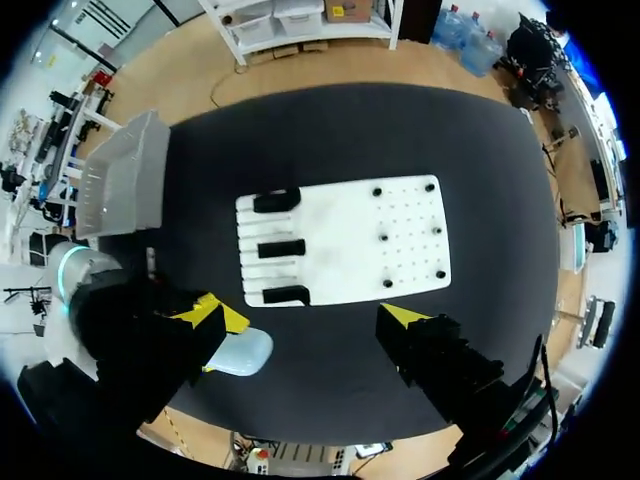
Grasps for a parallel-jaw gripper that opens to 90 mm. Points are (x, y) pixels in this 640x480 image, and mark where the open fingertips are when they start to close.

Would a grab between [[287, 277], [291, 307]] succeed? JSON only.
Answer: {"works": true}

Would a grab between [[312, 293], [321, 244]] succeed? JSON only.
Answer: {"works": false, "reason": "finger_hits_object"}

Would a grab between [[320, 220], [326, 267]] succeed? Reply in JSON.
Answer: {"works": false, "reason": "misses"}

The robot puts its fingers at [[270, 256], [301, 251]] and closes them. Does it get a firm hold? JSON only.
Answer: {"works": false, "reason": "too_narrow"}

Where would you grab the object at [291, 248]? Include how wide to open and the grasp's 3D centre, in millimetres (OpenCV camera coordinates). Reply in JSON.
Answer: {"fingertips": [[283, 233], [286, 264]], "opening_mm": 41, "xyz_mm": [-30, 20, 276]}

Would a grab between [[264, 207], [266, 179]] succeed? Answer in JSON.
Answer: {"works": false, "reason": "finger_hits_object"}

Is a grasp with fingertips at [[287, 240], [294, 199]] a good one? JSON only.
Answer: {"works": false, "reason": "finger_hits_object"}

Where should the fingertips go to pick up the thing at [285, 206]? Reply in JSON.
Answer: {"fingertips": [[279, 187], [281, 221]]}

